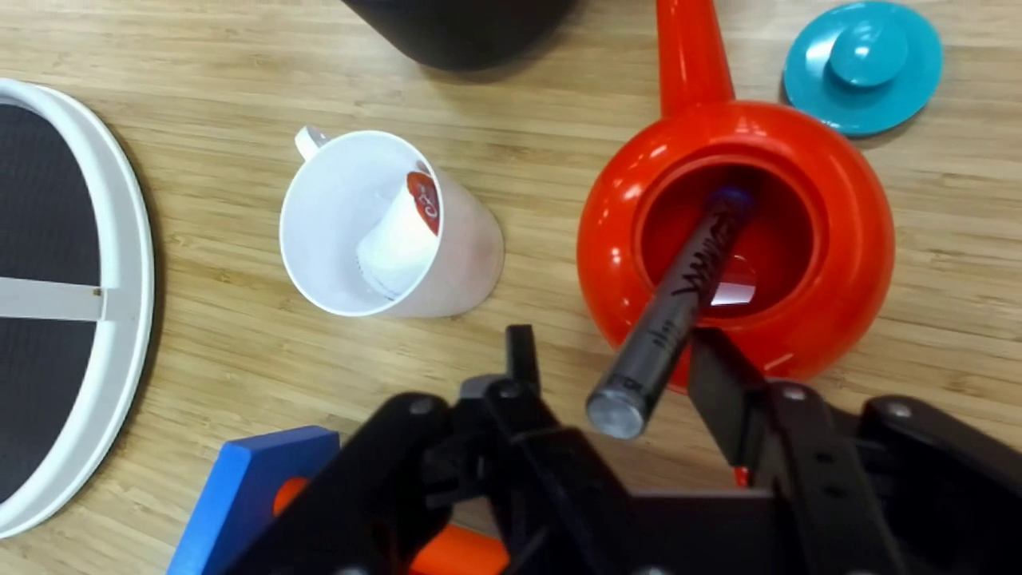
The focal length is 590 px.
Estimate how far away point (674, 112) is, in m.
0.20
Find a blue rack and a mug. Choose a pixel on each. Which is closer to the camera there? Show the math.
Blue rack: pixel (236, 495), depth: about 21.9 cm
Mug: pixel (470, 248), depth: about 24.4 cm
Depths: 21.9 < 24.4
Closer to the camera: blue rack
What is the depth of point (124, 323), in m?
0.34
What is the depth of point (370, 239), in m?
0.26
